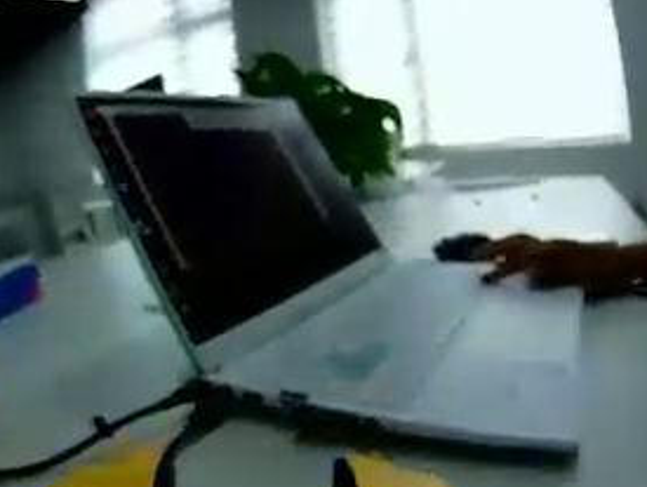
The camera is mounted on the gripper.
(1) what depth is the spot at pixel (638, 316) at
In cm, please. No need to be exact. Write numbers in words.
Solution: forty centimetres
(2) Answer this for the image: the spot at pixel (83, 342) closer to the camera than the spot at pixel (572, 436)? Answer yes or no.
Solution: no
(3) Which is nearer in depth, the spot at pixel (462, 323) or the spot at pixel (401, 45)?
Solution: the spot at pixel (462, 323)
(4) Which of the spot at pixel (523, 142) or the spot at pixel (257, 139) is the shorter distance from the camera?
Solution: the spot at pixel (257, 139)
